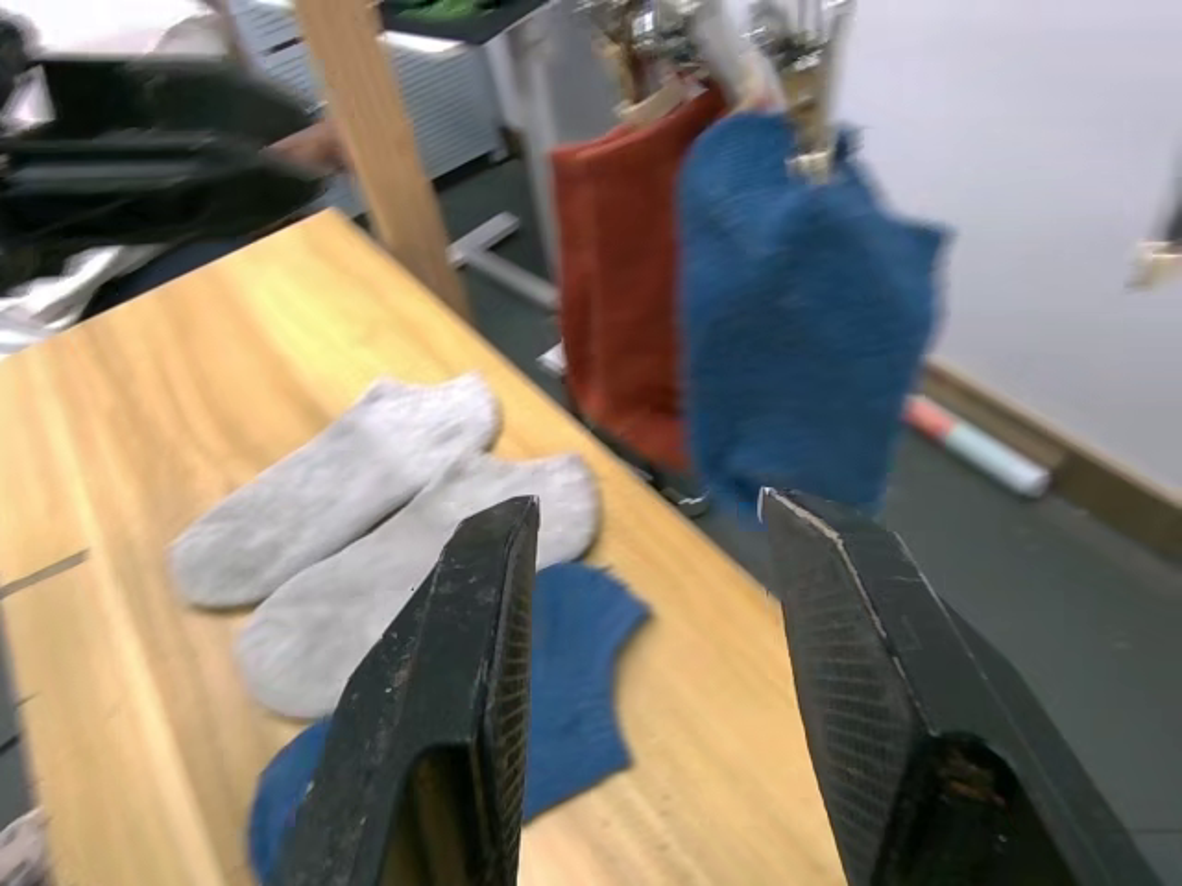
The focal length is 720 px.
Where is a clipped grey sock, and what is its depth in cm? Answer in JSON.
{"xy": [318, 499], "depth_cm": 38.3}
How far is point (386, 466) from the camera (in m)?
0.392
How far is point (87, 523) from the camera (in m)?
0.414
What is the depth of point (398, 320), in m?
0.497
